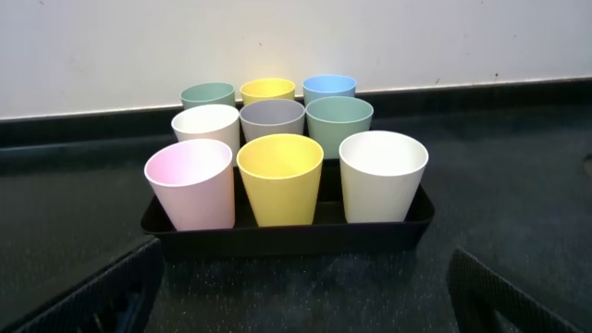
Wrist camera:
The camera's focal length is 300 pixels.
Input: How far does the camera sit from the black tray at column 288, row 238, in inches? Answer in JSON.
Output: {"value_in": 10.3}
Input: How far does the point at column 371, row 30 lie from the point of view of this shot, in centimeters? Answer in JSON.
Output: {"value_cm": 43.8}
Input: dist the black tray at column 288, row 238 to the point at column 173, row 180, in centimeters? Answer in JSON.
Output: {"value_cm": 12.1}
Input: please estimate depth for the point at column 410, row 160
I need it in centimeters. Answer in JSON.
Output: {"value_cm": 26.6}
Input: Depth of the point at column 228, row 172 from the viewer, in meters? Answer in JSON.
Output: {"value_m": 0.258}
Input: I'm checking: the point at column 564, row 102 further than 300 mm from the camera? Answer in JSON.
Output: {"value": true}
